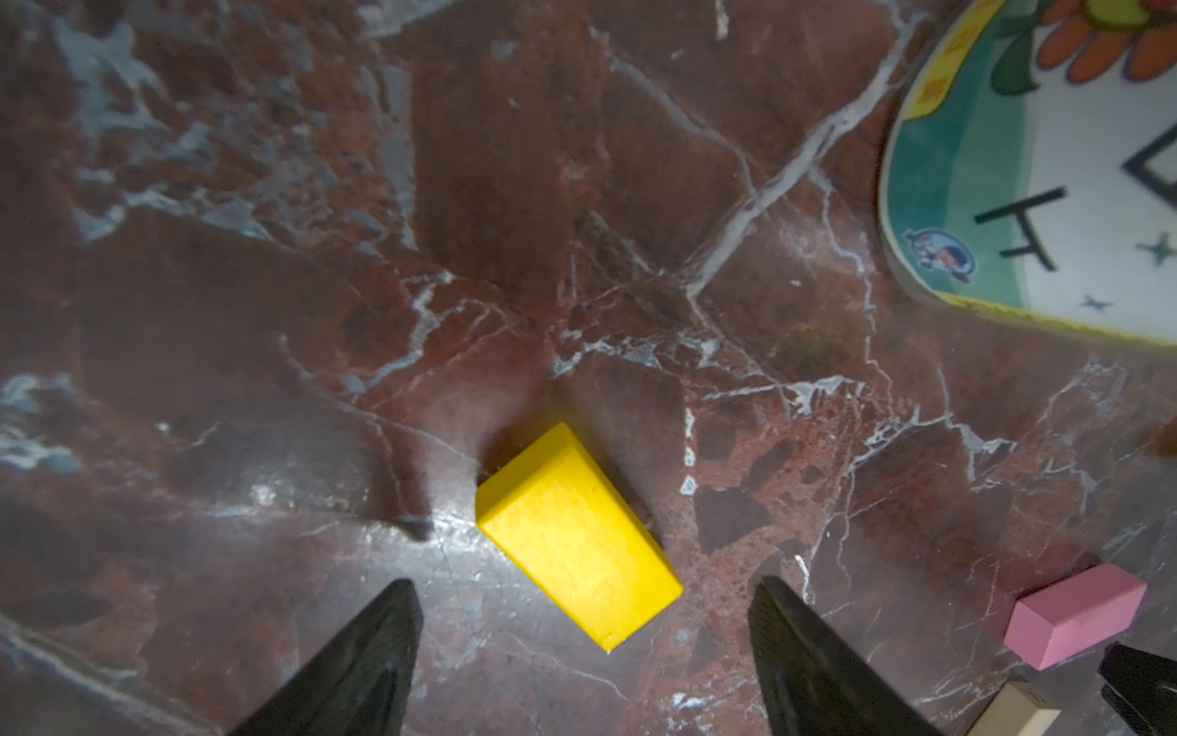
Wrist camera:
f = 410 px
- If a robot sorting these two by position mixed up its rule and ordered them left-to-right instead of right-to-left, which comes first, the tan block seen at (1019, 714) or the yellow block seen at (553, 514)?
- the yellow block
- The tan block seen at (1019, 714) would end up on which side, left or right, if the picture were turned through 360°?
- right
- Would the lens need a shorter focus distance for the tan block seen at (1019, 714) than for the yellow block seen at (553, 514)?
- no
